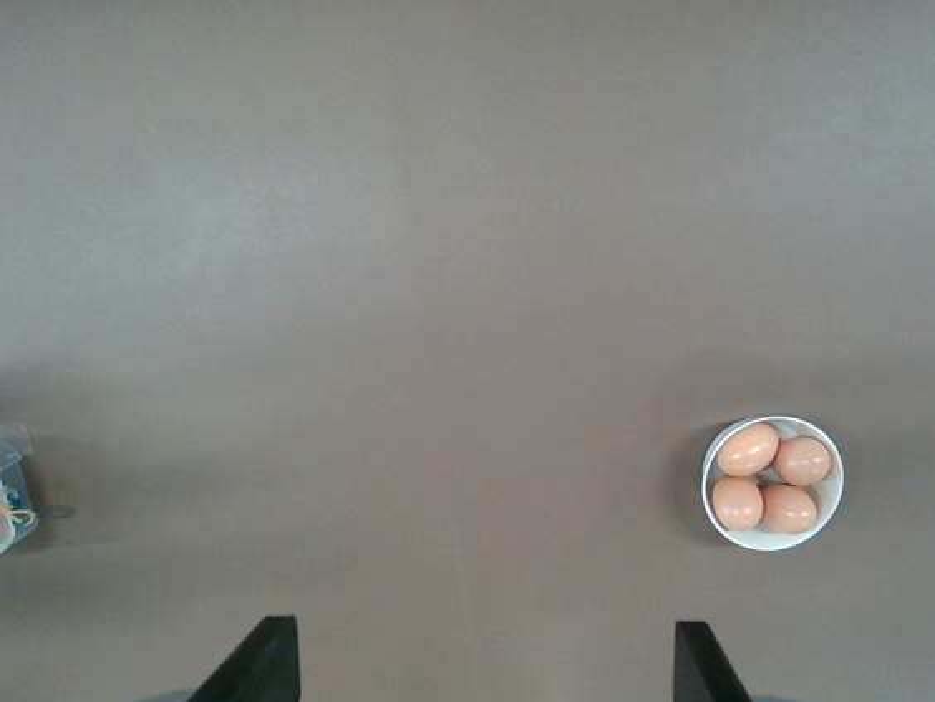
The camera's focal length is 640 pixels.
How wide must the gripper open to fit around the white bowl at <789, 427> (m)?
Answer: Maybe 0.116m.
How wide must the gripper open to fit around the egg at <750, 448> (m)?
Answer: Maybe 0.037m.
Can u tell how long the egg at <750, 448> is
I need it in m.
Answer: I'd say 0.057m.
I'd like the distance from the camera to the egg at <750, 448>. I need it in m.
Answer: It's 0.530m away.
